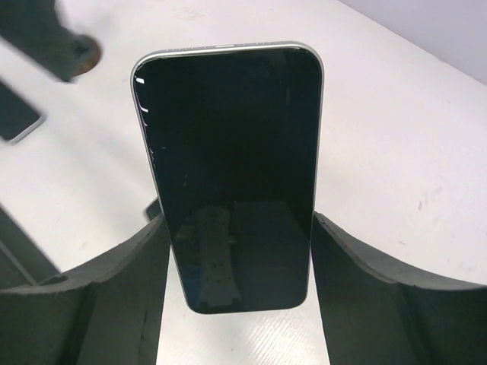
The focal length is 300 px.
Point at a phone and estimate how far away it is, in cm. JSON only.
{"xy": [229, 113], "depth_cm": 11.2}
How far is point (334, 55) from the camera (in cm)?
55.7
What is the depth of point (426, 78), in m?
0.539
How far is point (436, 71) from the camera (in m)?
0.545
